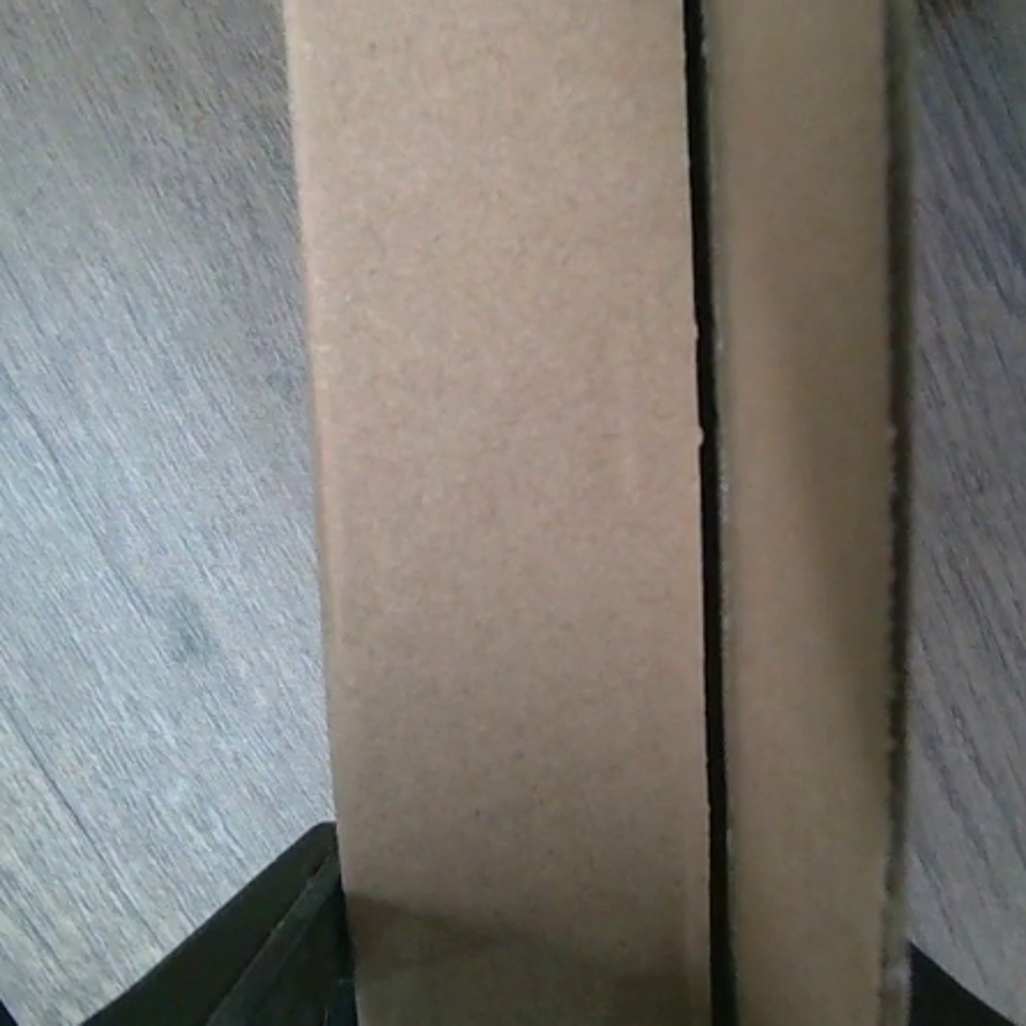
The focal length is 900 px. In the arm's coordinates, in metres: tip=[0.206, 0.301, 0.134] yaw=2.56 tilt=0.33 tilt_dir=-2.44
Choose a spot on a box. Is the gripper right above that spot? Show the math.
Box: pixel (593, 220)
Where the gripper would land: (545, 873)
Gap right in the picture ~ 0.001 m
Gap up in the picture ~ 0.062 m
Picture right, in the arm's axes = (cos(yaw), sin(yaw)) = (cos(2.56), sin(2.56)) = (-0.836, 0.549)
Picture up, in the arm's axes = (-sin(yaw), cos(yaw)) = (-0.549, -0.836)
Move = gap right * picture right + gap up * picture up = 0.001 * (-0.836, 0.549) + 0.062 * (-0.549, -0.836) = (-0.035, -0.051) m
New position = tip + move = (0.206, 0.301) + (-0.035, -0.051) = (0.171, 0.250) m
Length of the move = sqrt((-0.035)**2 + (-0.051)**2) = 0.062 m
Lined up (within 0.02 m)? 0.062 >= 0.02, so no
